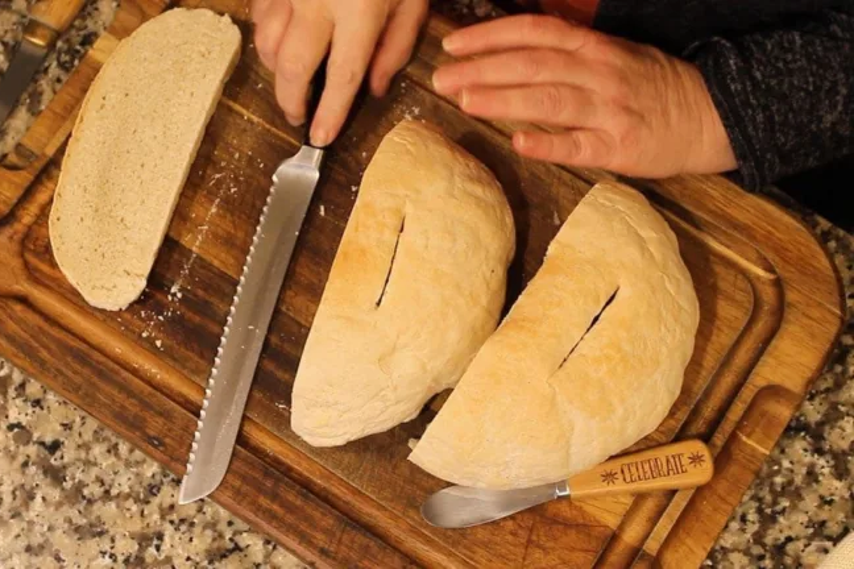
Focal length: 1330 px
Operator: how wide the wooden knife handle at (647, 472) is? Use centimetres. Just the number.
Robot: 2.3
Operator: How long is the wooden knife handle at (647, 472) physically? Use centimetres. Just the number.
Robot: 8.1
Operator: Before I do anything, I need to know how wide the sliced bread half at (136, 150) is. Use centimetres. Just the number.
Robot: 7.2
Operator: Work out how long the sliced bread half at (136, 150) is. Use centimetres. Just the number.
Robot: 17.9
